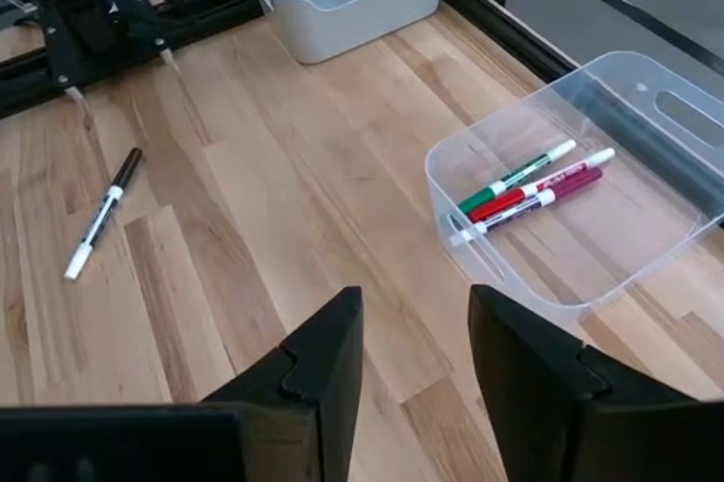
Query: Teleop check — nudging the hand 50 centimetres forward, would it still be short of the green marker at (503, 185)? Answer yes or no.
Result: no
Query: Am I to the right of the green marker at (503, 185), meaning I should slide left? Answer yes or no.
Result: no
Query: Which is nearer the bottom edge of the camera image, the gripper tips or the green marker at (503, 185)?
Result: the gripper tips
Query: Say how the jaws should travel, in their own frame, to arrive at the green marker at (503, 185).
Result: 8.9 centimetres right / 4.6 centimetres down / 26.3 centimetres forward
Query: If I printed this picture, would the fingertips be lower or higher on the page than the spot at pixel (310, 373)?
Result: higher
